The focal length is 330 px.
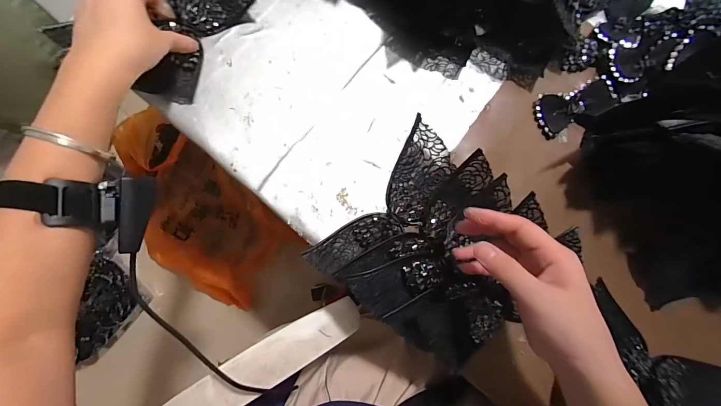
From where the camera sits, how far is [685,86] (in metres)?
0.370

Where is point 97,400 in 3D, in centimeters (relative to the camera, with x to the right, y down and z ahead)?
(-74.3, 55.9, 93.1)

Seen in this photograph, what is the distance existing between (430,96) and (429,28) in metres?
0.086

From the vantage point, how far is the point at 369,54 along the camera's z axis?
41.6 cm

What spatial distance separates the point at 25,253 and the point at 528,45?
54.7cm

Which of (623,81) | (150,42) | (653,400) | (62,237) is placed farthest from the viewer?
(623,81)

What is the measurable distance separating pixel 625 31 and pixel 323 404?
0.645m

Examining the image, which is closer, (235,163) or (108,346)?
(235,163)

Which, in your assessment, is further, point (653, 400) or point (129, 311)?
point (129, 311)

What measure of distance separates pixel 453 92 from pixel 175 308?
106.7 cm

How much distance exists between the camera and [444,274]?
0.355 metres

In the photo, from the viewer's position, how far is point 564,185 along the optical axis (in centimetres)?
41.0

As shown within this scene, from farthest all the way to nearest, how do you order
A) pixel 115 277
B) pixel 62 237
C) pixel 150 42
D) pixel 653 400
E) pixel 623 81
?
1. pixel 115 277
2. pixel 623 81
3. pixel 653 400
4. pixel 150 42
5. pixel 62 237

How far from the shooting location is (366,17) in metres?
0.424

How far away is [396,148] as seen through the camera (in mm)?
400

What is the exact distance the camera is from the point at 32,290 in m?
0.233

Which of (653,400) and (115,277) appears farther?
(115,277)

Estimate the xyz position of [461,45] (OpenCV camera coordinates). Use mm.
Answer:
(131, -204, 425)

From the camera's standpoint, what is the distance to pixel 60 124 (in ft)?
0.859

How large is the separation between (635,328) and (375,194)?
13.31 inches

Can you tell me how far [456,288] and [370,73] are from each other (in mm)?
275

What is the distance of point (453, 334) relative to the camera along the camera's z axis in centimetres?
34.7

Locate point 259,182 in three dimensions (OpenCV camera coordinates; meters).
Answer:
(-0.117, -0.024, 0.382)
